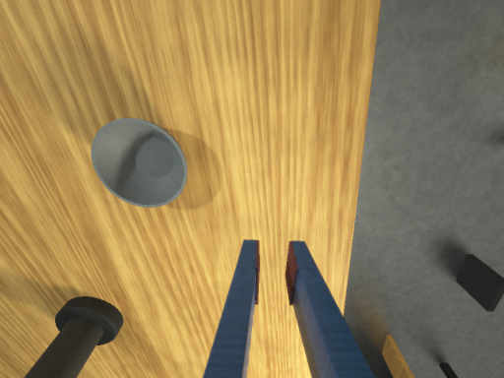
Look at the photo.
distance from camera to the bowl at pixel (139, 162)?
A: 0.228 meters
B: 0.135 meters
A
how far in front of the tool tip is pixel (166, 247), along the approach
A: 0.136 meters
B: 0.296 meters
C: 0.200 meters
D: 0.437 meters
A
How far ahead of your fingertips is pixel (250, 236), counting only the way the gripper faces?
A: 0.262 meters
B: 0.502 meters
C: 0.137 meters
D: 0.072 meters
C
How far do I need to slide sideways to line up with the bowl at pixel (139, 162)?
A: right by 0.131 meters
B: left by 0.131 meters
B
